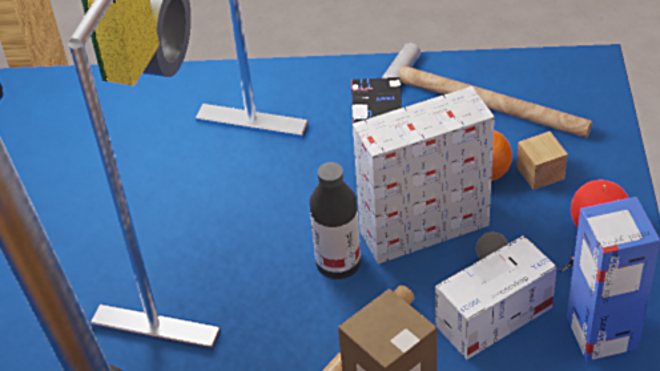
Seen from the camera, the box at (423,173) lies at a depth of 4.9 ft.
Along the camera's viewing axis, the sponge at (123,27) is 4.3 ft out.
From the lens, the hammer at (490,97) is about 5.7 ft away.
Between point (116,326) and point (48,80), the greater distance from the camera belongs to point (48,80).
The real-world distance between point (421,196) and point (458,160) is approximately 0.2 ft.
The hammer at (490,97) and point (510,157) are 0.5 ft apart.
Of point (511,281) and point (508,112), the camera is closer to point (511,281).
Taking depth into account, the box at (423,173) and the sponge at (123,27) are 1.4 ft apart.
